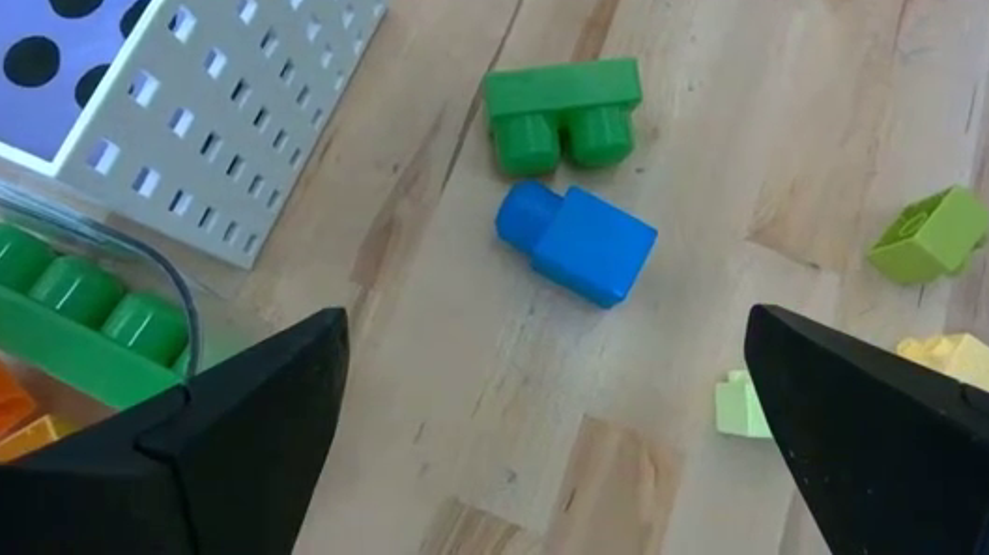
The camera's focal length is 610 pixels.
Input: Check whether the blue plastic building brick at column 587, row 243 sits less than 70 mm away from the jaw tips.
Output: no
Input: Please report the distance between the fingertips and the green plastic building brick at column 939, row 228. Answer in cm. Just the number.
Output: 20.4
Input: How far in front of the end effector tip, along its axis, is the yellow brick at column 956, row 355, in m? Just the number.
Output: 0.096
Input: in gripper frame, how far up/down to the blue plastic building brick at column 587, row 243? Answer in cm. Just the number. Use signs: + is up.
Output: -3.0
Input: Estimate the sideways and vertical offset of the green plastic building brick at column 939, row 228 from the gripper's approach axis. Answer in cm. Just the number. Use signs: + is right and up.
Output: [+16.1, -2.6]
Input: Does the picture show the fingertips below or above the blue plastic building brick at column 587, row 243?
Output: below
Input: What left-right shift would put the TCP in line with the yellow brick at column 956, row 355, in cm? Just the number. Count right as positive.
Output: +15.9
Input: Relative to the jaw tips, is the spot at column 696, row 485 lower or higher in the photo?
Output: lower
